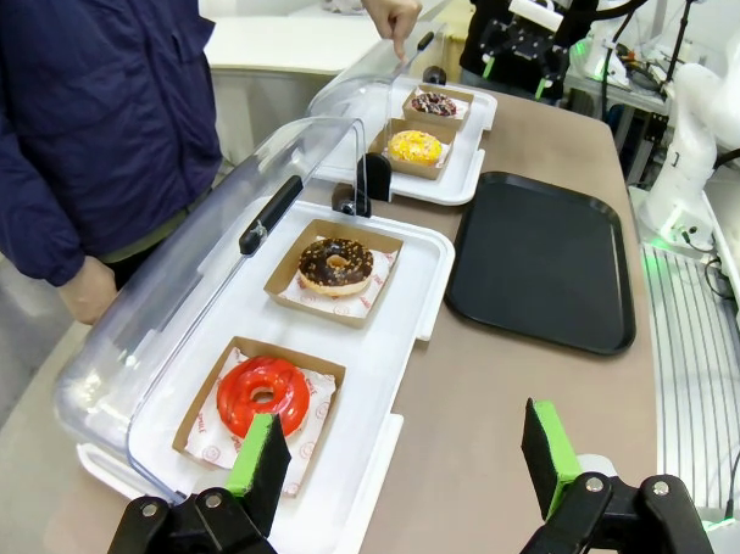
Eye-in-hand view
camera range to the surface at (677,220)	818 millimeters.
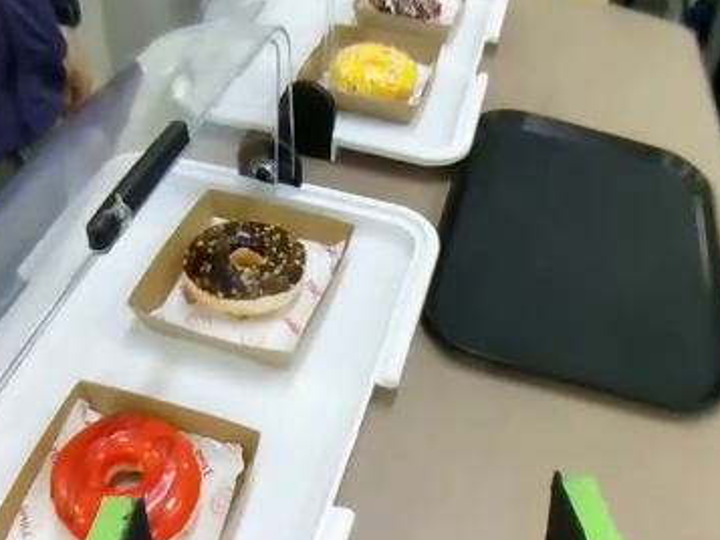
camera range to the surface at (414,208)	656 millimeters.
